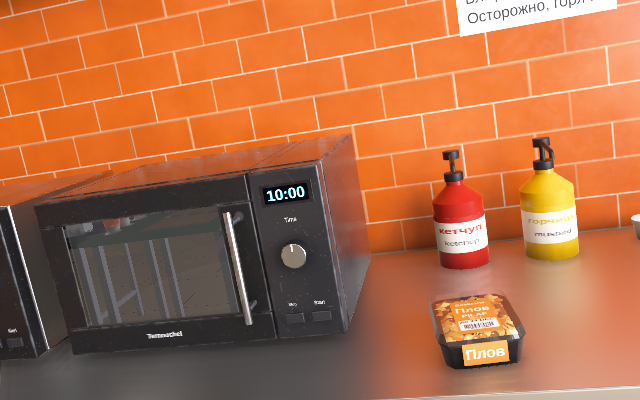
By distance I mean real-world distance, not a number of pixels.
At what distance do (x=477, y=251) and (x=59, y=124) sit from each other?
1015 millimetres

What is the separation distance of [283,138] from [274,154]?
26.1 centimetres

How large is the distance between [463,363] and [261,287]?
0.332 metres

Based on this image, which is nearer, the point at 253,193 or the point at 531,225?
the point at 253,193

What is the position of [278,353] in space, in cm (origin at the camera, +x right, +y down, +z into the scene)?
(-6.6, 24.3, 94.8)

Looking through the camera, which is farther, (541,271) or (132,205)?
(541,271)

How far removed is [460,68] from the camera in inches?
49.06

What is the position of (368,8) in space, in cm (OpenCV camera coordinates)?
(10.1, -40.1, 125.3)

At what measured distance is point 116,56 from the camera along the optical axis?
54.26 inches

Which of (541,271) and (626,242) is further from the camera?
(626,242)

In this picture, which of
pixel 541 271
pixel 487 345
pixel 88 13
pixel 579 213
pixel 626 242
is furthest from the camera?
pixel 88 13

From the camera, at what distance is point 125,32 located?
53.60 inches

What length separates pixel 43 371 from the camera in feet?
3.405

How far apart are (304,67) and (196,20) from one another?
0.264m

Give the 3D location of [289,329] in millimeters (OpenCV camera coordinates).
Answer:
(-49, 207, 958)

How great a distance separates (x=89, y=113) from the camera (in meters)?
1.422

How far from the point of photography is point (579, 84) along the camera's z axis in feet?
3.973

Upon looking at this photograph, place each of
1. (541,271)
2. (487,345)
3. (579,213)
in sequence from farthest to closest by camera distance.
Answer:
(579,213)
(541,271)
(487,345)

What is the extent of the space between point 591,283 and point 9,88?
1.347m

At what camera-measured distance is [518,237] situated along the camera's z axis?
130.2 centimetres

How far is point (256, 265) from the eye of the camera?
94.4 centimetres

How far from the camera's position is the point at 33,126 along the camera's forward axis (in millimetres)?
1457

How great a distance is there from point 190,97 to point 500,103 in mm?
683
